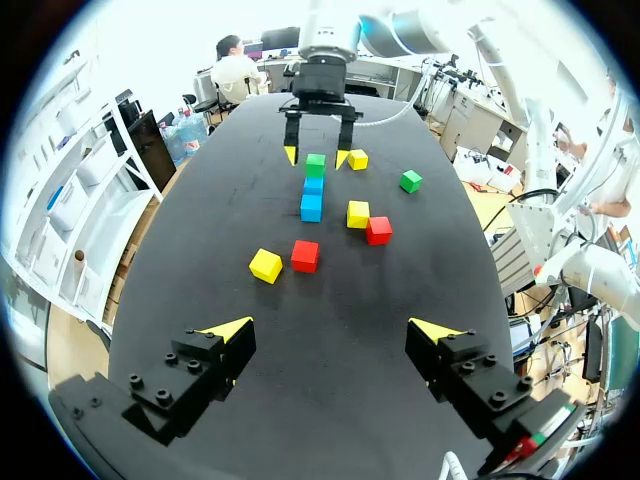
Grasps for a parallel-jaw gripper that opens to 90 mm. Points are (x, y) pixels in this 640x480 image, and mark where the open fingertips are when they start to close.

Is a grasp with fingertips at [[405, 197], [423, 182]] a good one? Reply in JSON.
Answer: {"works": true}

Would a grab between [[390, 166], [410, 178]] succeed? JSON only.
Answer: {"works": false, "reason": "finger_hits_object"}

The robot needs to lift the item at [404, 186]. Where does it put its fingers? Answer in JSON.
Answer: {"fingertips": [[397, 179], [419, 192]]}

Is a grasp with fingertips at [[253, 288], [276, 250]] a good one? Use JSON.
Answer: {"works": true}

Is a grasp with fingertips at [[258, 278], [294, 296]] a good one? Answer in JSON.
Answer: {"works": false, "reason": "finger_hits_object"}

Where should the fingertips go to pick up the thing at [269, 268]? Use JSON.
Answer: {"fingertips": [[263, 293], [268, 248]]}

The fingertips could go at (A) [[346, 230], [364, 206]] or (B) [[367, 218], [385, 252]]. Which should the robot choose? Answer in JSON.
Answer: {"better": "A", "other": "finger_hits_object"}

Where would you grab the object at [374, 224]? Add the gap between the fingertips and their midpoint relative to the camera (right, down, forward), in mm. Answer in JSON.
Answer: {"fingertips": [[346, 209], [387, 245]], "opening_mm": 90, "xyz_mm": [56, -28, 323]}

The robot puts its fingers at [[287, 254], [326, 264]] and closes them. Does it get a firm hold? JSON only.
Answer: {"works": true}

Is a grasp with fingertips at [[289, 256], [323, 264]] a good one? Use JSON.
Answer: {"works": true}

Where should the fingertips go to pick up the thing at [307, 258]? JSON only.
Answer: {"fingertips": [[287, 257], [325, 262]]}

